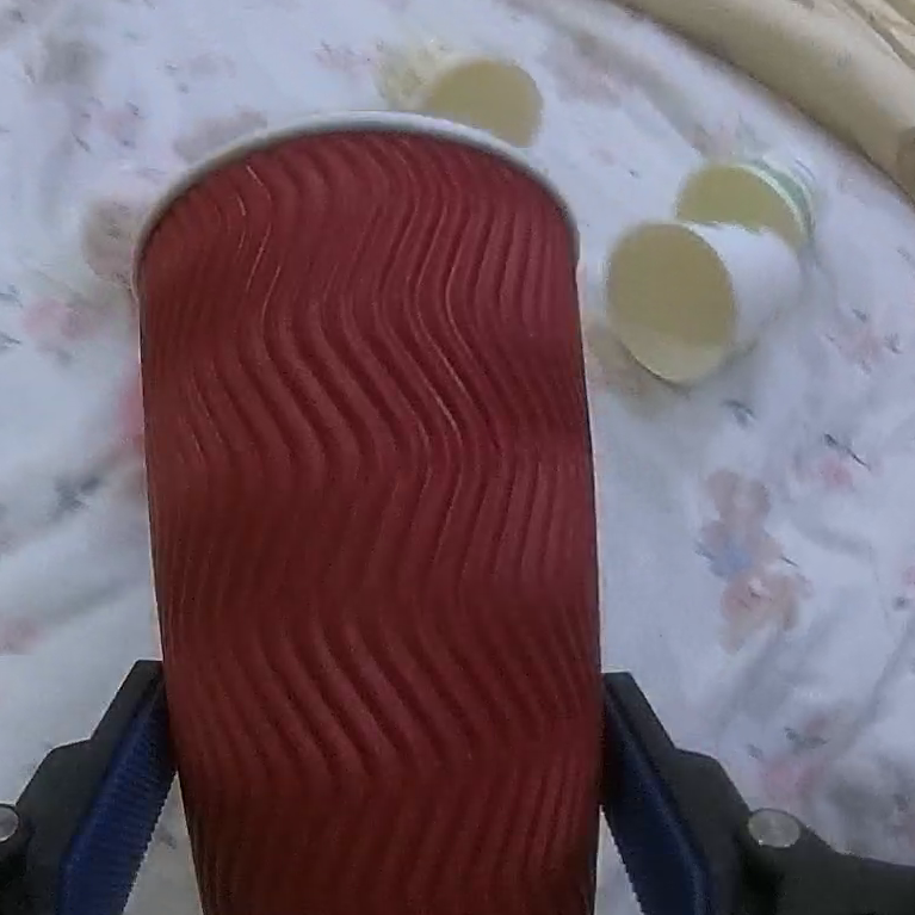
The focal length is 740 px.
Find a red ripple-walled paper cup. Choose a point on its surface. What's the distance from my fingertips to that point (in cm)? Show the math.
Where the fingertips would meet: pixel (379, 685), depth ≈ 13.1 cm
Red ripple-walled paper cup: pixel (360, 333), depth ≈ 8.9 cm
Forward = object depth - fingertip depth = 8.9 - 13.1 = -4.2 cm
Right of the fingertips ≈ -0.2 cm
Down from the fingertips ≈ -5.4 cm
Straight-line distance = sqrt(forward^2 + right^2 + down^2) = sqrt((-4.2)^2 + (-0.2)^2 + (-5.4)^2) = 6.8 cm
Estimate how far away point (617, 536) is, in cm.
27.5
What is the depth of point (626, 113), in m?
0.406
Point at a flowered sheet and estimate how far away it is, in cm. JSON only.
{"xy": [838, 597], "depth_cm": 26.7}
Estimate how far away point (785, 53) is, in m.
0.390
